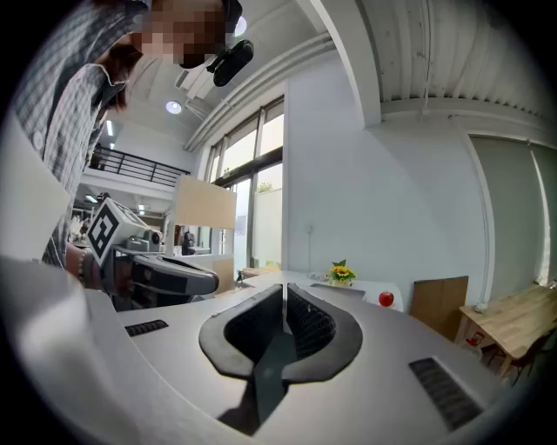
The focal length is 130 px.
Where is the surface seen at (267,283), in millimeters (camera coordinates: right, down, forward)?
(-135, 516, 1001)

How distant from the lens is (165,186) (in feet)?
11.87

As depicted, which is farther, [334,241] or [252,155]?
[252,155]

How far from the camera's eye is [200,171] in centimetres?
397.9

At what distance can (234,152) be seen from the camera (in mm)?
3298

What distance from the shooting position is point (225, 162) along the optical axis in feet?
11.49

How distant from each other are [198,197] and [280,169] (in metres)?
1.45

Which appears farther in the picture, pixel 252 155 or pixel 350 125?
pixel 252 155

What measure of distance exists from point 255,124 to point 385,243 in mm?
3787

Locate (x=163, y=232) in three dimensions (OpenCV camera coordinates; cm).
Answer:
(-408.5, 40.9, 349.7)

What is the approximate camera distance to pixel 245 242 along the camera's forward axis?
8.113 ft

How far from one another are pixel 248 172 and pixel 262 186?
0.50 metres

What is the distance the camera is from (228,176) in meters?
3.08

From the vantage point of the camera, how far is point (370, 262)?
42.59 inches

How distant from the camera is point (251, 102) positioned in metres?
2.75

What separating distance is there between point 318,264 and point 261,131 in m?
3.07

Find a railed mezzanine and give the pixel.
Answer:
(131, 163)

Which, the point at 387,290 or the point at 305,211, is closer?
the point at 387,290
